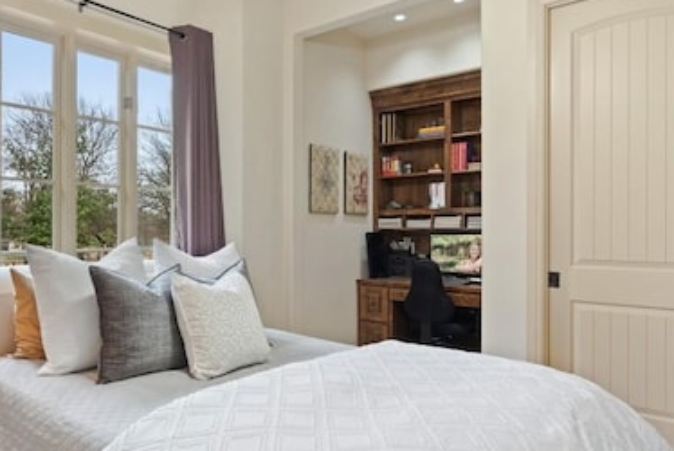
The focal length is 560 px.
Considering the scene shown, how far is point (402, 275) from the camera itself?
490 centimetres

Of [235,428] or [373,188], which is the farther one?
[373,188]

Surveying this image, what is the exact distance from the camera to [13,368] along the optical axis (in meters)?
1.88

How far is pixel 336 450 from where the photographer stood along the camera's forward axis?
117cm

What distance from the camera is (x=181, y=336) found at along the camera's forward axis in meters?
2.01

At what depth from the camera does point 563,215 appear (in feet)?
10.3

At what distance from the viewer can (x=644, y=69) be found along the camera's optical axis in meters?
2.96

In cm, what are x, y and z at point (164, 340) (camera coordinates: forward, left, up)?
(196, 63, -42)

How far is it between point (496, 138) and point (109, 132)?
222 cm

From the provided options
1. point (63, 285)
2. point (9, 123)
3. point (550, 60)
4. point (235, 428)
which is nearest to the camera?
point (235, 428)

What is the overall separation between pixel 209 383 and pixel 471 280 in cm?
298

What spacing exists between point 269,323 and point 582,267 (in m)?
1.95

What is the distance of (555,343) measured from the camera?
125 inches

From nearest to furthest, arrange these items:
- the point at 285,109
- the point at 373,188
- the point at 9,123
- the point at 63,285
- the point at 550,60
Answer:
the point at 63,285 < the point at 9,123 < the point at 550,60 < the point at 285,109 < the point at 373,188

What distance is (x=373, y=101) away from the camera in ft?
16.5

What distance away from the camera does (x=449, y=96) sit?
4.67 meters

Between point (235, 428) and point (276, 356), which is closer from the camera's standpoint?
point (235, 428)

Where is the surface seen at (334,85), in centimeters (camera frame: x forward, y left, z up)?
(459, 4, 114)

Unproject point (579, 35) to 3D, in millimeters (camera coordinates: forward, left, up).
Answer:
(3102, -1221, 979)

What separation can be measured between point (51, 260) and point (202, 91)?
5.92 ft

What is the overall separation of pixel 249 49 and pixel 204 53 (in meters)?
0.34

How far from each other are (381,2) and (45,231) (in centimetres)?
250

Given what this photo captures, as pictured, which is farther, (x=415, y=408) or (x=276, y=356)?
(x=276, y=356)
